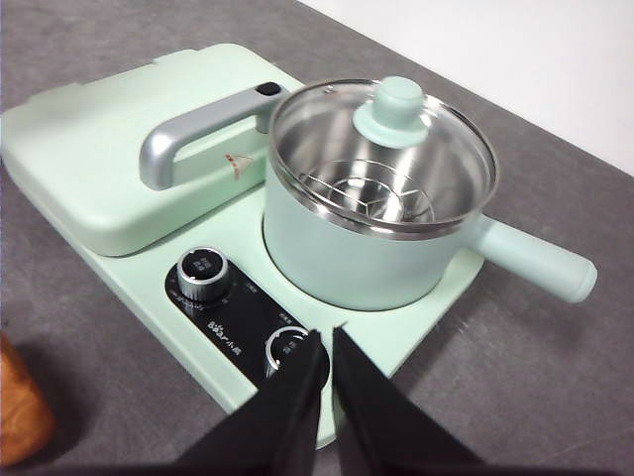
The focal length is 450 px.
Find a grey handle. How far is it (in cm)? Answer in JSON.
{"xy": [172, 134], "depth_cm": 30.5}
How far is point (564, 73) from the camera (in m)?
0.594
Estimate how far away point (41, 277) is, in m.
0.357
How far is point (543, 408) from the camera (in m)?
0.352
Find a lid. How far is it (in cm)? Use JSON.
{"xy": [374, 156], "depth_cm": 37.0}
